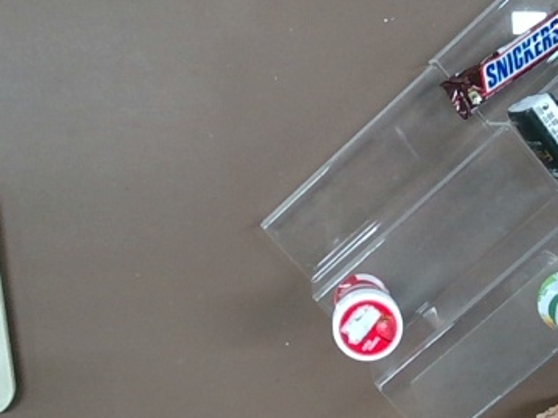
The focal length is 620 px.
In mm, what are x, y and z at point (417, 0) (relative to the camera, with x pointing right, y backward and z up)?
(132, -592, 198)

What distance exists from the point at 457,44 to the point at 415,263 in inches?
8.51

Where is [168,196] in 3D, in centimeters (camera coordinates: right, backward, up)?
(-11.1, -63.4, 1.2)

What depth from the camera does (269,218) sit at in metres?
0.622

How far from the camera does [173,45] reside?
61.6 cm

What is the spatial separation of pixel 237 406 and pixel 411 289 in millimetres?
223

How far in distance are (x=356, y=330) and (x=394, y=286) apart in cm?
19.8

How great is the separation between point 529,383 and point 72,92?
0.555m

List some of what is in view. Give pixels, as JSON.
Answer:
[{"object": "clear stepped stand", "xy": [467, 188]}]

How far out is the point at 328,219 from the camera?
62.1 centimetres

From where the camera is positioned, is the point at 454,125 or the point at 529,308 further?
the point at 454,125

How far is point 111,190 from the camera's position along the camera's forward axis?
63.9cm

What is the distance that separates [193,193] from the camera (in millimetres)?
631

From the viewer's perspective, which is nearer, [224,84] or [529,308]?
[529,308]

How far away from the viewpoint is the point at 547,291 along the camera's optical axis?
0.428 metres

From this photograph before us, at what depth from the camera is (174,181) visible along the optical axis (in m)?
0.632

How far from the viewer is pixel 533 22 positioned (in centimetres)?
57.1

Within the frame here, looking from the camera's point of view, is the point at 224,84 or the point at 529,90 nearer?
the point at 529,90
